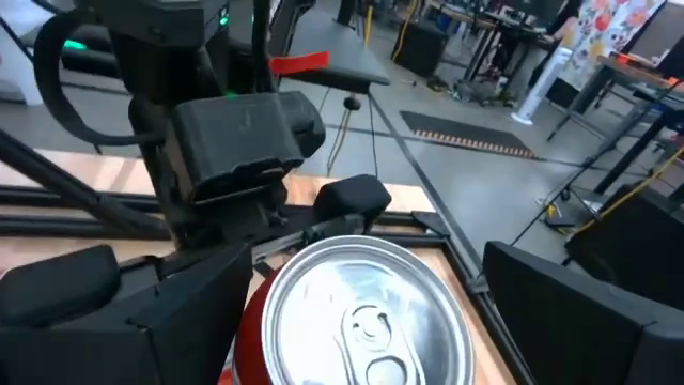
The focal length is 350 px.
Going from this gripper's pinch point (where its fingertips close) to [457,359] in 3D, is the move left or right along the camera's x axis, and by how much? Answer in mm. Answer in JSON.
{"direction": "right", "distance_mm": 21}

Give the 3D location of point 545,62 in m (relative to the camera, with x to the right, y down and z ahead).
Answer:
(2.533, -1.617, 4.220)

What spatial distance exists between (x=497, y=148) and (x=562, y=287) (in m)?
3.715

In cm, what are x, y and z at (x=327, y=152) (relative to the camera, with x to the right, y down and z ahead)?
(-8.3, -29.2, 242.7)

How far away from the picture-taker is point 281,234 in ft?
0.641

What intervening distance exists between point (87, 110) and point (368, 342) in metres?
2.547

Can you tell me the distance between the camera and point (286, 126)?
0.507ft

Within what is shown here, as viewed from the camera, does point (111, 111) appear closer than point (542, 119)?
Yes

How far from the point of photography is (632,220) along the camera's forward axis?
74.97 inches

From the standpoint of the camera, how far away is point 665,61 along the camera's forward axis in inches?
92.56

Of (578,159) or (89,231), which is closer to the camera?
(89,231)

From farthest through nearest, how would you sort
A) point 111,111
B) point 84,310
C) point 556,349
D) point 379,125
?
1. point 379,125
2. point 111,111
3. point 84,310
4. point 556,349

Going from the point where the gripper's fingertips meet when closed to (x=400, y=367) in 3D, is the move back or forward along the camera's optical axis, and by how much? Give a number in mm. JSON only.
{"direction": "back", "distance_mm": 21}

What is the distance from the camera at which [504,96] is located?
4.536m

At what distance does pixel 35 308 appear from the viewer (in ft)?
0.405

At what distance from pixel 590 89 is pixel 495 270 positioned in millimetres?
4794

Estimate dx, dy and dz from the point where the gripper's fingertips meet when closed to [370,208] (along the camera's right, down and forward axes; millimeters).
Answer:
(8, -10, 97)

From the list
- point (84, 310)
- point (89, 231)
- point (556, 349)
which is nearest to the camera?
point (556, 349)

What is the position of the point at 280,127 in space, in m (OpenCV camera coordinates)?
(-0.026, -0.029, 0.152)

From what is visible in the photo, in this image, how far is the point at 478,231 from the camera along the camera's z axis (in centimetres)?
222.2

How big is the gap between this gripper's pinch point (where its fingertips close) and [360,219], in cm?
9.4

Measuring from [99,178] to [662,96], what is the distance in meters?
3.005

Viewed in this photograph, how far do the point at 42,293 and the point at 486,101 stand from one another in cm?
494.0

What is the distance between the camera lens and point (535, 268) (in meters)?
0.083

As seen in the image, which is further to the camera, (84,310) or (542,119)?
(542,119)

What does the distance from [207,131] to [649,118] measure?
414.8 cm

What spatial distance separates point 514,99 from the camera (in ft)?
15.060
